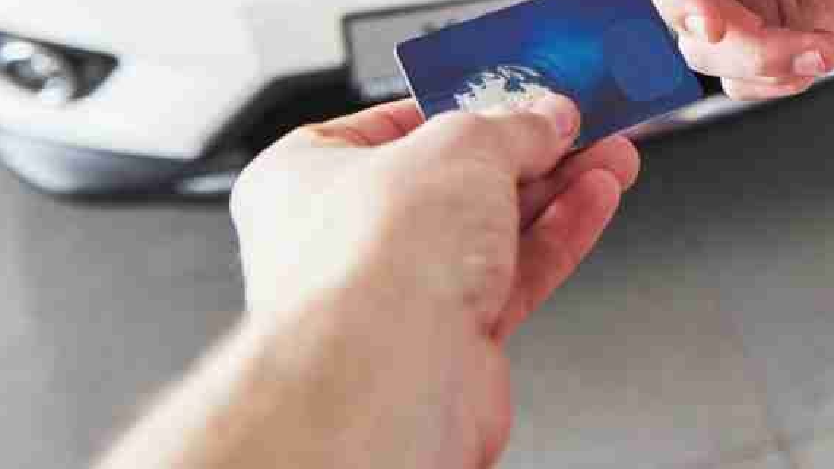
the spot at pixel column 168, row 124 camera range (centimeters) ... 100.0
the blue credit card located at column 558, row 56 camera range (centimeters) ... 67.7
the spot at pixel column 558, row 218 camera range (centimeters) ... 62.8
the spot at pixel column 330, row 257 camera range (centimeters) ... 54.8
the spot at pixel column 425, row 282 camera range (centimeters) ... 55.0
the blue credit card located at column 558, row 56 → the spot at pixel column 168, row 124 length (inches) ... 14.7
